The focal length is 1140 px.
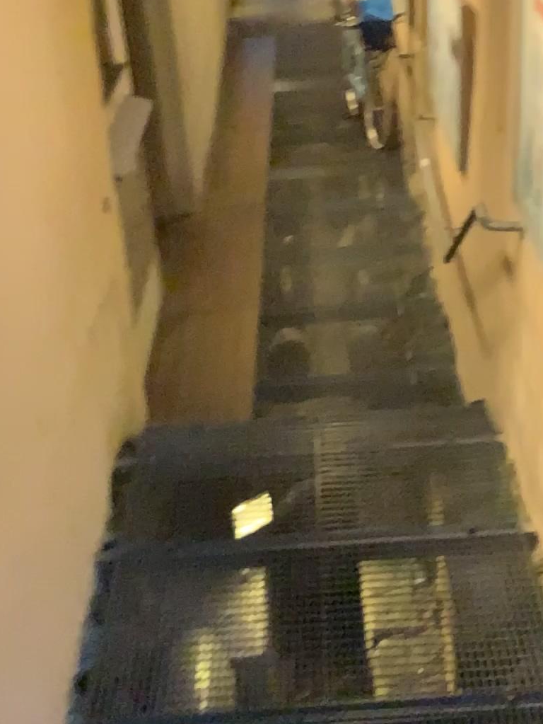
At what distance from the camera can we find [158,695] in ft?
12.5

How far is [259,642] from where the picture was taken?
397 centimetres

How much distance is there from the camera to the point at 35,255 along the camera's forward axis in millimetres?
3919

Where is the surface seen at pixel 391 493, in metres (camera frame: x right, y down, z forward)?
(0.50, 0.55, 4.68)

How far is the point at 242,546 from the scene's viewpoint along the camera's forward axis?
14.6 feet

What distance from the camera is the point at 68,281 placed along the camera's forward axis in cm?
435

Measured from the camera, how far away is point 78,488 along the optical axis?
4.33 meters

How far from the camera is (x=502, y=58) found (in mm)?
4707

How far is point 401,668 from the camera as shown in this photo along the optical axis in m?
3.78

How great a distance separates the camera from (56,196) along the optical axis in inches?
167

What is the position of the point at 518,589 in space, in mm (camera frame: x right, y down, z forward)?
(906, 834, 4091)

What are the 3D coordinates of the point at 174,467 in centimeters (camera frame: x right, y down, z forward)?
(-42, 46, 496)
